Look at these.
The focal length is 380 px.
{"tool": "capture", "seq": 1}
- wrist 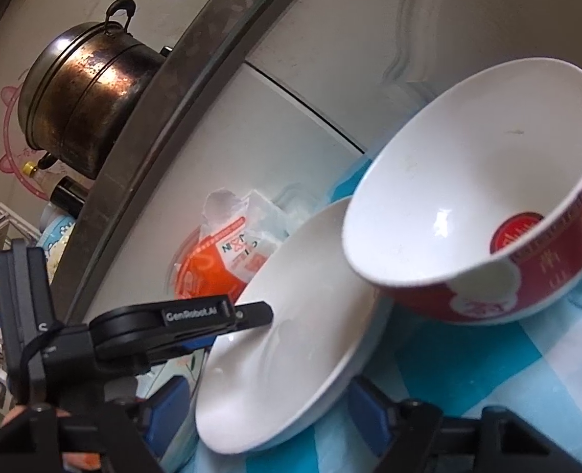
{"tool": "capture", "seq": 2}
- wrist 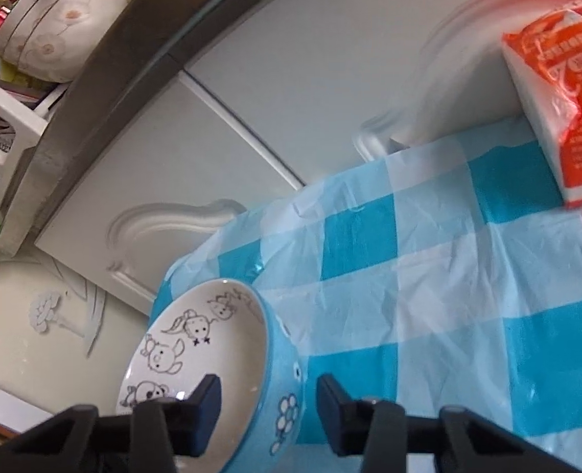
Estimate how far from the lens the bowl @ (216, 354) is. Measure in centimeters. 20.9 cm
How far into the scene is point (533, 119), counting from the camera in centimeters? 16.3 cm
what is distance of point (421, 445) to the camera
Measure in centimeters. 8.0 cm
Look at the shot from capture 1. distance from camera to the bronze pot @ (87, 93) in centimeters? 46.6 cm
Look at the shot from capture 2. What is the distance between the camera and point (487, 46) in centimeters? 17.6 cm
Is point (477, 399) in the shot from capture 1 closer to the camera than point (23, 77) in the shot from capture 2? Yep
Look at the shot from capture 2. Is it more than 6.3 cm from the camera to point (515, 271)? Yep
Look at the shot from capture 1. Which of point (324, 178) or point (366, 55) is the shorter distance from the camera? Point (366, 55)
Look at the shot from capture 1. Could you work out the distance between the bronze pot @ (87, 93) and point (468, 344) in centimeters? 55.0 cm
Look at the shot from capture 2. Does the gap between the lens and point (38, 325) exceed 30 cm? Yep
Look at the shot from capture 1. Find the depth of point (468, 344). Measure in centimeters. 12.8 cm
